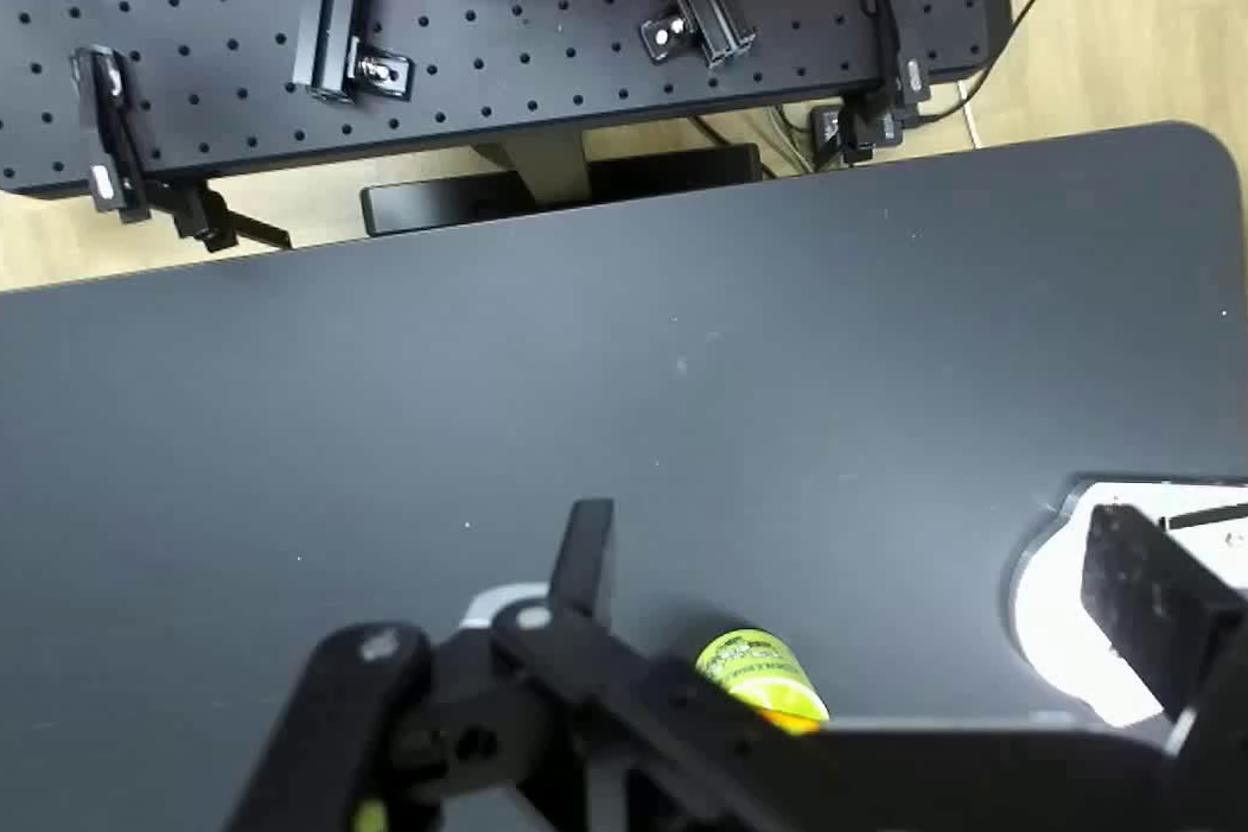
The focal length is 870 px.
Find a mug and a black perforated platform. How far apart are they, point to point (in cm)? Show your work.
Mug: pixel (756, 664), depth ≈ 57.2 cm
Black perforated platform: pixel (497, 70), depth ≈ 55.8 cm
Gap across the image ≈ 41.9 cm
Depth gap = 57.2 - 55.8 = 1.4 cm
Straight-line distance = √(gap across the image² + depth gap²) = √(41.9² + 1.4²) = 41.9 cm
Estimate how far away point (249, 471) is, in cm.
60.9
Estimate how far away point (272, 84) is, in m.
0.55
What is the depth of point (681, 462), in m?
0.64
